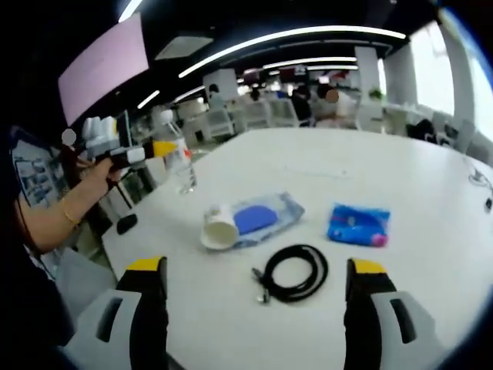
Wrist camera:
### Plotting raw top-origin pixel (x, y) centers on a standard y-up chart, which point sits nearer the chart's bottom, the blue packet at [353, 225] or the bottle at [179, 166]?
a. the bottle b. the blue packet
a

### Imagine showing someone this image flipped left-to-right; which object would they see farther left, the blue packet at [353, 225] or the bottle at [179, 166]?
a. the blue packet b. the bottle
a

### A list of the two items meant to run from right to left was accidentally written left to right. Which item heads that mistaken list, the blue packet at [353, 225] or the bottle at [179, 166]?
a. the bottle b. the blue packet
a

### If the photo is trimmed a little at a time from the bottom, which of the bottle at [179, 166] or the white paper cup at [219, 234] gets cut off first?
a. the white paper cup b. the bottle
a

